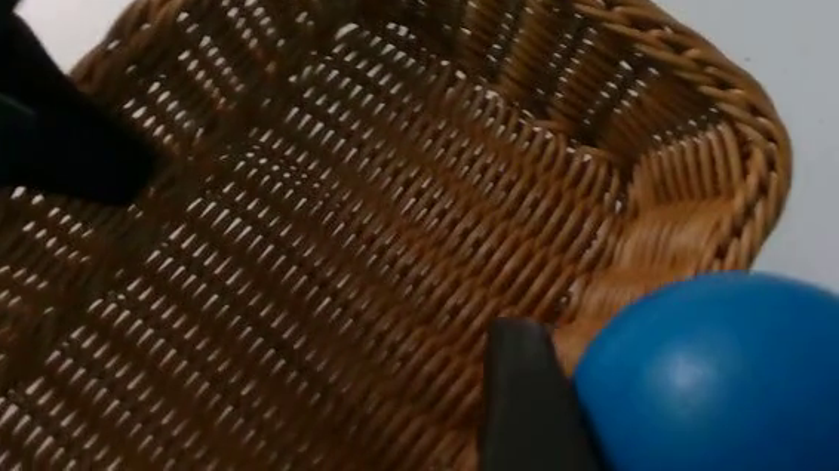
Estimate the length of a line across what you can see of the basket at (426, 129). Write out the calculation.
Actual size ~ 20.6 cm
Opposite edges: (101, 43), (474, 428)
Size in pixels = sqrt((474 - 101)**2 + (428 - 43)**2) = 536 px
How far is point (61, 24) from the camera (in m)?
0.492
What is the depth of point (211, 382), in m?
0.371
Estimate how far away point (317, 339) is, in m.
0.377
